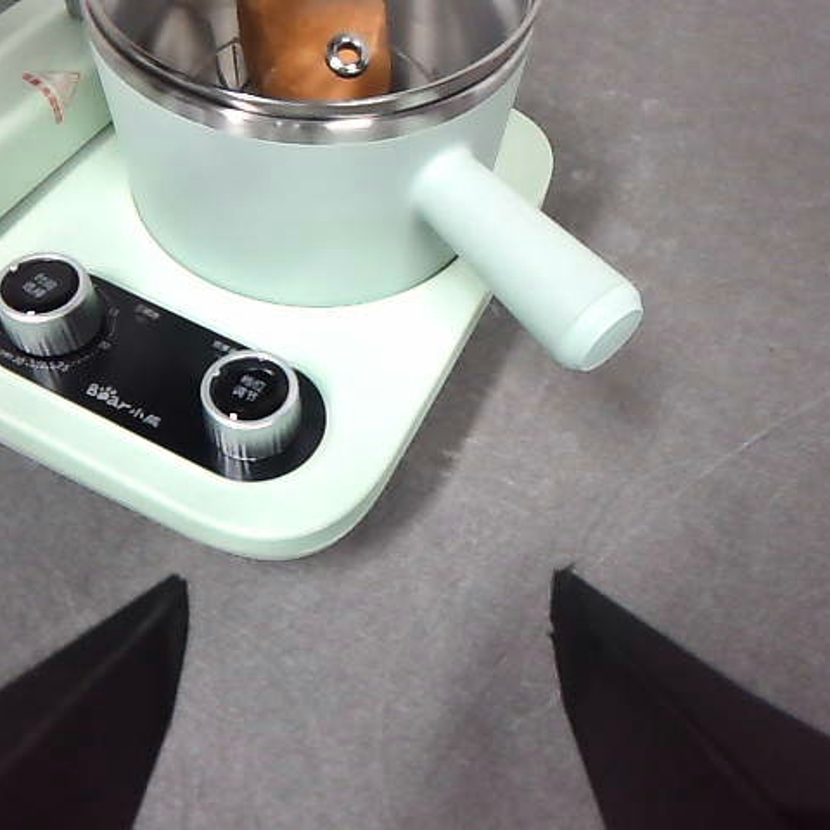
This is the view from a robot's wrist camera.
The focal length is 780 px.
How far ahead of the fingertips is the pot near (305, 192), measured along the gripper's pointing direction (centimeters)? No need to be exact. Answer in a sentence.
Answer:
For the fingertips to be even with the pot near (305, 192), the arm must advance 16 cm.
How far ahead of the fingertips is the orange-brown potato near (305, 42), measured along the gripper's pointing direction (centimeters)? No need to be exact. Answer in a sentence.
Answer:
For the fingertips to be even with the orange-brown potato near (305, 42), the arm must advance 20 cm.
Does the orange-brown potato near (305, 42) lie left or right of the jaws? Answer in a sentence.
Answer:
Aligning the TCP with the orange-brown potato near (305, 42) requires a shift to the left.
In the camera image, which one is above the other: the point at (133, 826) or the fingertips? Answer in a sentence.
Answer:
The fingertips appear above the point at (133, 826) in the camera image.
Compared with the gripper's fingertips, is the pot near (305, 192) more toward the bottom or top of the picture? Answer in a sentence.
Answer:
The pot near (305, 192) is closer to the top edge than the gripper's fingertips.
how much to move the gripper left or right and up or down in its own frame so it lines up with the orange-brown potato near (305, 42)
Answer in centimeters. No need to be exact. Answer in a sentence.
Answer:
To center the orange-brown potato near (305, 42) on the tool axis, the gripper moves 2 cm to the left and 9 cm up.
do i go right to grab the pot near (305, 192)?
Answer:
no
